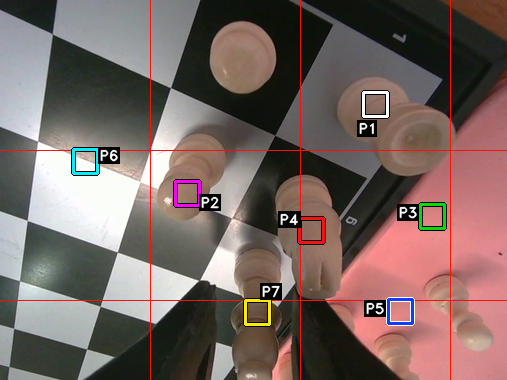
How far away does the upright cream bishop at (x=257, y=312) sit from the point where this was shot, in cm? 8.8
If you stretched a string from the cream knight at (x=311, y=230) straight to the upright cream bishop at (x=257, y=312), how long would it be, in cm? 3.3
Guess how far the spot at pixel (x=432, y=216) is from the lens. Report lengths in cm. 11.7
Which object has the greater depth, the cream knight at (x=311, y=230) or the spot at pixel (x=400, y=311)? spot at pixel (x=400, y=311)
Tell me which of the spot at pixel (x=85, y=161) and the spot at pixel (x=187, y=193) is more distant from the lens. spot at pixel (x=85, y=161)
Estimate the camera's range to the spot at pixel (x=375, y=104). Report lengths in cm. 7.1
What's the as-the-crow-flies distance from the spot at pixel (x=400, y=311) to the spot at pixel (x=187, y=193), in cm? 12.4
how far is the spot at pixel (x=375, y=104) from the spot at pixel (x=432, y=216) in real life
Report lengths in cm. 6.8
